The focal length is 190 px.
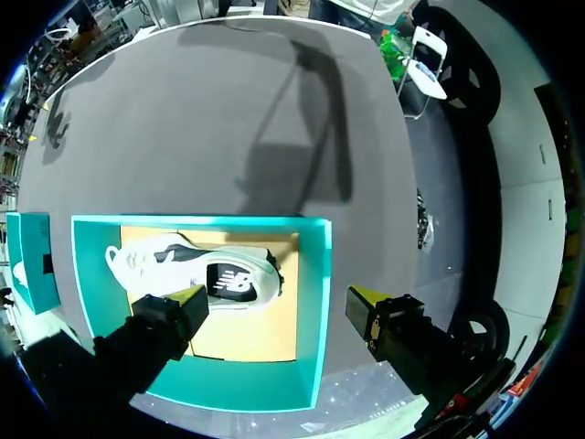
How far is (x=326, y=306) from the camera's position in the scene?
0.651 feet

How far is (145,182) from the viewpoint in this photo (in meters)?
0.299

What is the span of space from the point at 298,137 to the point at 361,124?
0.150 metres

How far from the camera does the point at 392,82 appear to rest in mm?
383

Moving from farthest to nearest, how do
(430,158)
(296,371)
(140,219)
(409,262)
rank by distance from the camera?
(430,158) > (409,262) > (296,371) > (140,219)

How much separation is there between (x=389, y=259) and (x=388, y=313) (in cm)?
34.4

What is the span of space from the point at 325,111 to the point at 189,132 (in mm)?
276

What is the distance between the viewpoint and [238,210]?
1.058ft

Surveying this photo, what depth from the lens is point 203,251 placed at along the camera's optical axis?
255 mm

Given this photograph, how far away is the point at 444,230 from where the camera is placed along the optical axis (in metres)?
1.318

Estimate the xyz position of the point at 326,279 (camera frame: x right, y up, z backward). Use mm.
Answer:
(44, -65, -199)

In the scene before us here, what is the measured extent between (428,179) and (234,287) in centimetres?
171.9

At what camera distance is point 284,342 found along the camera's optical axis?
1.047 feet

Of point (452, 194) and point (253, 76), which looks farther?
point (452, 194)

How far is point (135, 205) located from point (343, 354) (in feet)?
1.748

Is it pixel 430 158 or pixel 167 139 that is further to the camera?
pixel 430 158

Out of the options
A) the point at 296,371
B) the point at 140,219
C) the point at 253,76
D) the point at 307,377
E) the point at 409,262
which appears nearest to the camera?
the point at 140,219

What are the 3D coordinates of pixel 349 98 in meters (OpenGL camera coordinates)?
(0.143, 0.272, -0.359)

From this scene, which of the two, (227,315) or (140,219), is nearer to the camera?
(140,219)

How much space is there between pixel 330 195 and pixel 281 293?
195mm

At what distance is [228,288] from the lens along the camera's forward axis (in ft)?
0.866

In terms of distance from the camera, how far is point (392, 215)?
0.362 metres

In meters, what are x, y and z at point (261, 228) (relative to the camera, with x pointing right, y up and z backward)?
(-0.030, -0.011, -0.238)
